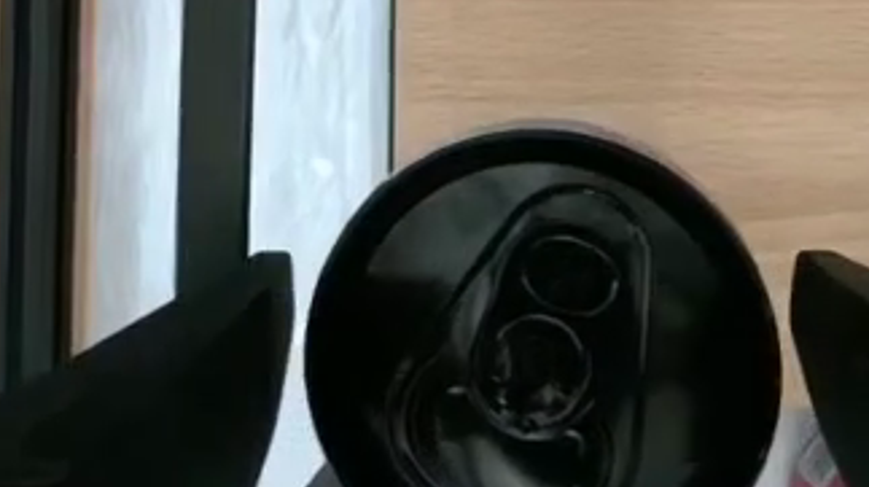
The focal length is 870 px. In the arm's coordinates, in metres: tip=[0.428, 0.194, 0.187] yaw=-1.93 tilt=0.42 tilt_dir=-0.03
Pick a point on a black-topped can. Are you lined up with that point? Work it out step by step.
Black-topped can: pixel (544, 367)
Going straight down, the gripper lands at: (534, 287)
Error right in the image ≈ 0.002 m
Error up in the image ≈ -0.008 m
Image right, in the arm's axes = (cos(yaw), sin(yaw)) = (cos(-1.93), sin(-1.93)) = (-0.352, -0.936)
Image up, in the arm's axes = (-sin(yaw), cos(yaw)) = (0.936, -0.352)
Move = error right · image right + error up · image up = 0.002 · (-0.352, -0.936) + (-0.008) · (0.936, -0.352) = (-0.008, 0.001) m
New position = tip + move = (0.428, 0.194) + (-0.008, 0.001) = (0.420, 0.195) m
Distance to move = √((-0.008)² + 0.001²) = 0.008 m
Lined up (within 0.02 m)? 0.008 < 0.02, so yes
